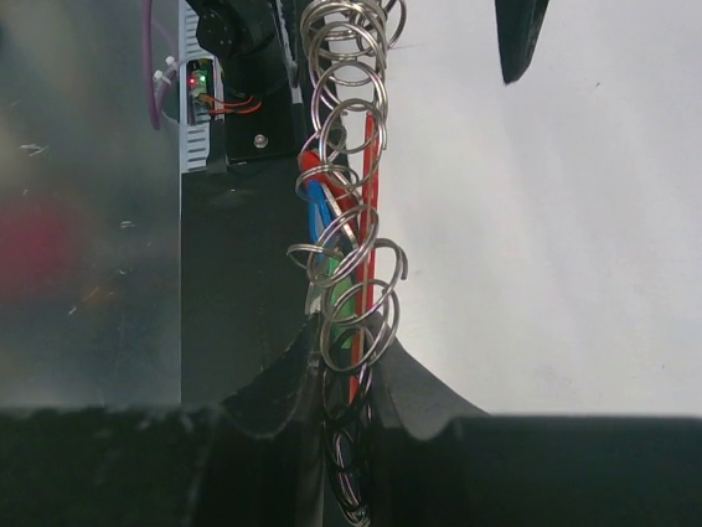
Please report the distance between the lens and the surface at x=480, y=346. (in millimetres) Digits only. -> 398
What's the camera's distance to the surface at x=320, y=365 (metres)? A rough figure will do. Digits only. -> 0.11
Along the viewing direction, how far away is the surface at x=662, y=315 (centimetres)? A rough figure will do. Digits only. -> 40
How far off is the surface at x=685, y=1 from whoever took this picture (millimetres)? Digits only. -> 544
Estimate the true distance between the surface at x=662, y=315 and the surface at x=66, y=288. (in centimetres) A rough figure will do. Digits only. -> 51
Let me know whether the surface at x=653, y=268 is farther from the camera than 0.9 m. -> nope
